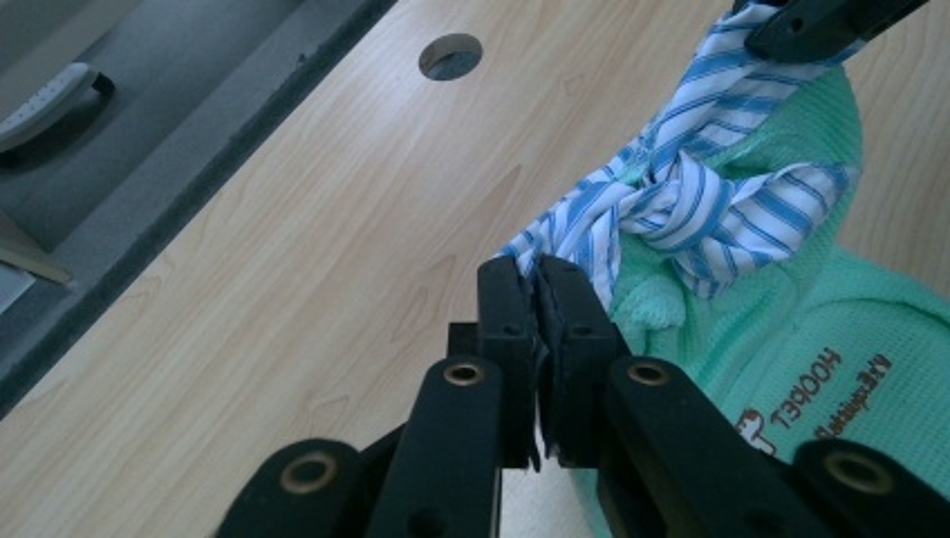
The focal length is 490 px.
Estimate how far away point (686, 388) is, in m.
0.07
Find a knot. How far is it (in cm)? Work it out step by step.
Pixel: (677, 191)
Opposite edges: (648, 240), (715, 175)
Apparent span = √((715 - 648)² + (240 - 175)²) = 93 px
Physical span ≈ 1.9 cm
Depth = focal length · physical span / apparent span = 490 · 1.9 / 93 = 10.0 cm
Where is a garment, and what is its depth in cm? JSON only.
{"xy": [852, 337], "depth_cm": 21.6}
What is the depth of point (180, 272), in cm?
32.6
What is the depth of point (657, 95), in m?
0.31
